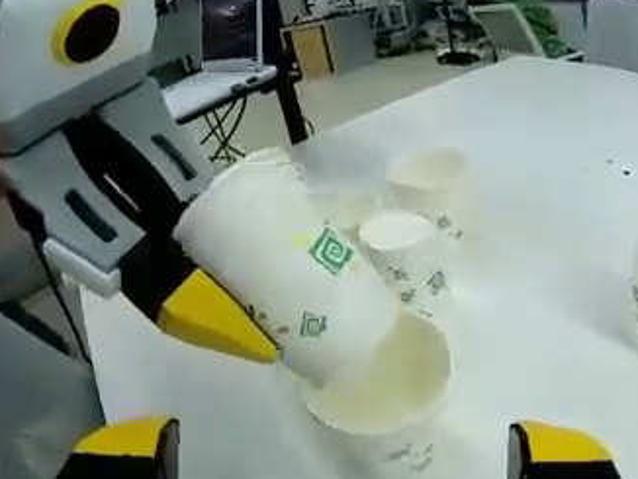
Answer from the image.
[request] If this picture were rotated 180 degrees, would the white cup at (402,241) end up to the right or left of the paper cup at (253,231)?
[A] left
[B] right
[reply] A
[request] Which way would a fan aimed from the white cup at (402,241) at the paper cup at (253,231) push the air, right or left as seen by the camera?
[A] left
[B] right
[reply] A
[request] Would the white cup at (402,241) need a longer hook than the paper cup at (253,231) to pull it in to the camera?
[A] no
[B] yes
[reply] B
